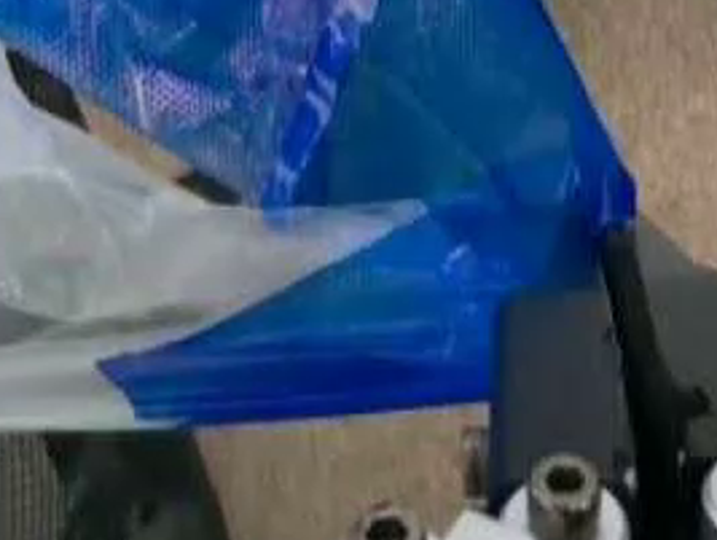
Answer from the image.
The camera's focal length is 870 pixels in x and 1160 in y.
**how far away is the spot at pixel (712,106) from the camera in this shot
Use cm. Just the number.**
50.0

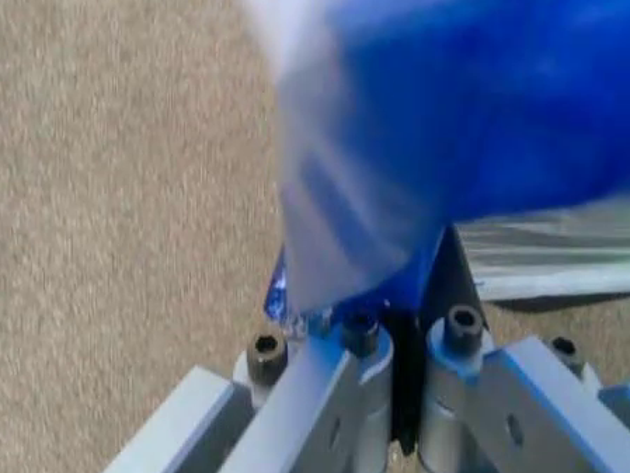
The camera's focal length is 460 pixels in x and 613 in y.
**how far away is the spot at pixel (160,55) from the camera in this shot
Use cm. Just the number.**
40.9

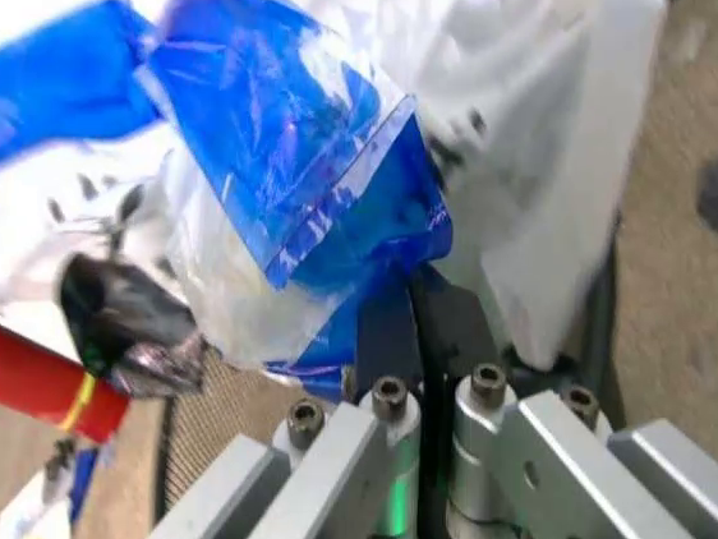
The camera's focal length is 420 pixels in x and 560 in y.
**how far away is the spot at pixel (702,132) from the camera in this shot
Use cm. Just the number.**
37.7

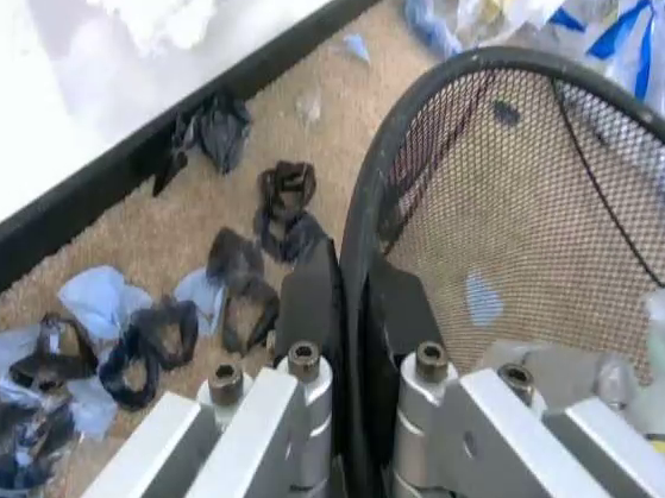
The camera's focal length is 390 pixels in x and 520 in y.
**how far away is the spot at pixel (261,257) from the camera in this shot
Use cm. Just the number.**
41.2

